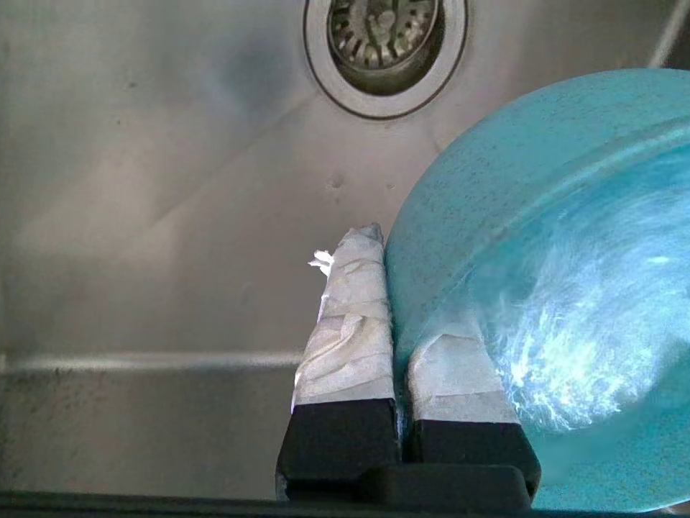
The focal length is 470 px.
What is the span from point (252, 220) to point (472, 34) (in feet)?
0.664

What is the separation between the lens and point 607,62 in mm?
375

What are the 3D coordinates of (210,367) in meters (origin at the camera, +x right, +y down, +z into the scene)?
(-0.102, 0.083, 0.358)

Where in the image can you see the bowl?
[525,165]

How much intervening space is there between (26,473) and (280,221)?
21.8 cm

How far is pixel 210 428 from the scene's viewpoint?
313 millimetres

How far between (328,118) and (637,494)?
0.271 m

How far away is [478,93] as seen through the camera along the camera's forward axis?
353mm

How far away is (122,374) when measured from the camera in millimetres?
330

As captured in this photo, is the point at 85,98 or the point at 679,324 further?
the point at 85,98

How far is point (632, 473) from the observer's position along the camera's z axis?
14.3 cm

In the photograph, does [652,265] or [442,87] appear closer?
[652,265]

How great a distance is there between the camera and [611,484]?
0.142m

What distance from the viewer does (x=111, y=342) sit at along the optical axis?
13.20 inches

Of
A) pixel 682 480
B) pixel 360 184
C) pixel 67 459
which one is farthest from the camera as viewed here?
pixel 360 184

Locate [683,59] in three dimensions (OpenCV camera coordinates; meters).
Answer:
(0.269, -0.158, 0.371)

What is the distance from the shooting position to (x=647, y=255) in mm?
142

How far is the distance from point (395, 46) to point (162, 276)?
0.752 ft
